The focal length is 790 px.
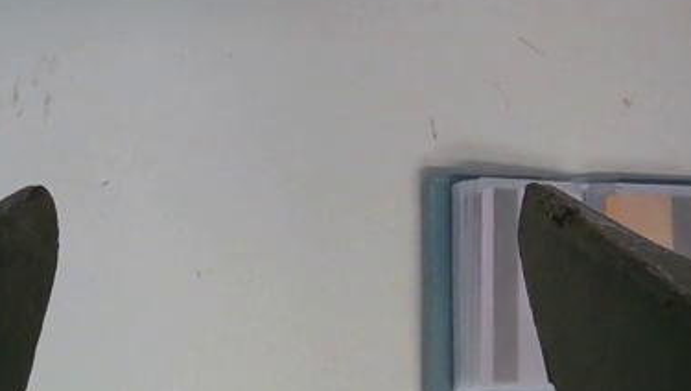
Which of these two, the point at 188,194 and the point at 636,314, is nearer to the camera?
the point at 636,314

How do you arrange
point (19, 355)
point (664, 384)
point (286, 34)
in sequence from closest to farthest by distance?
point (664, 384) → point (19, 355) → point (286, 34)

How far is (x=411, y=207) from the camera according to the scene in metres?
0.374

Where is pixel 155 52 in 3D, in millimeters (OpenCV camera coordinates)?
(-85, -64, 346)

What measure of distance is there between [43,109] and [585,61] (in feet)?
0.857

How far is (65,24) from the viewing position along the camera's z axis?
0.336m

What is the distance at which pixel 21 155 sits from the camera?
329 millimetres

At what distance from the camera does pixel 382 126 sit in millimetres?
371

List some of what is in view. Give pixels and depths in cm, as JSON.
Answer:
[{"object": "card holder", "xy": [494, 292], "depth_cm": 36.5}]

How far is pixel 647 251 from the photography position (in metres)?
0.111

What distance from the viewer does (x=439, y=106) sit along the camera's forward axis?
1.245 ft

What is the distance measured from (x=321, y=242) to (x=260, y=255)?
0.028m

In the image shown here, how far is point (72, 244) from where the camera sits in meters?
0.334

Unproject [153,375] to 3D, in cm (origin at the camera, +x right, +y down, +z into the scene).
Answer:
(-8.2, 7.5, 34.1)

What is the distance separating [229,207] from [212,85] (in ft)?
0.181

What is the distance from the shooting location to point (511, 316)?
36.8 cm

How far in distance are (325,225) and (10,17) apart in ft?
0.548

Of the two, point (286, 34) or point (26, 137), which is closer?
point (26, 137)
